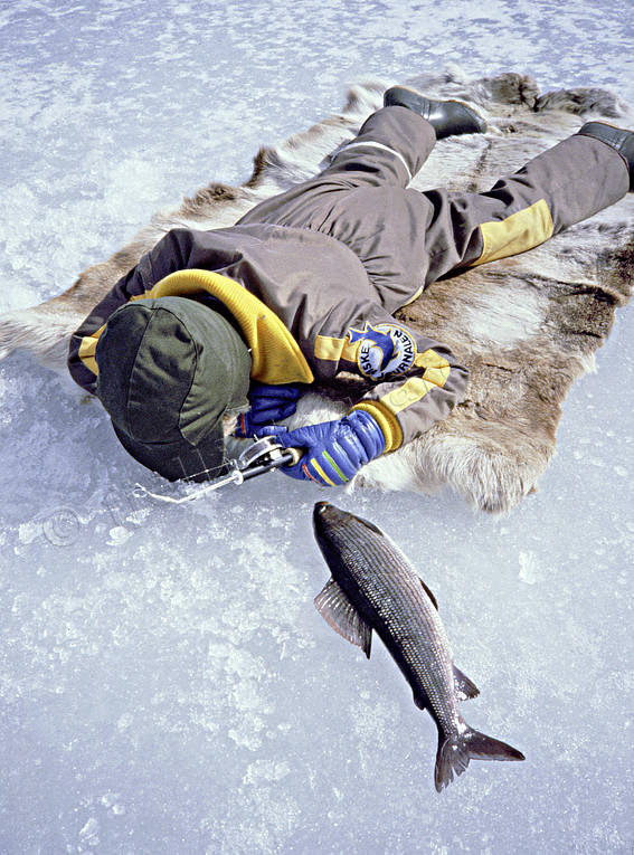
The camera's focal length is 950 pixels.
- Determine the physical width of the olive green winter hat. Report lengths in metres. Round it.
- 0.2 meters
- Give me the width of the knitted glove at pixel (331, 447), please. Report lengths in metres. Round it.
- 0.1 meters
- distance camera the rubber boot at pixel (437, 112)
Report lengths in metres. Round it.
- 2.1 meters
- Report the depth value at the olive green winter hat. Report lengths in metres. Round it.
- 1.2 meters
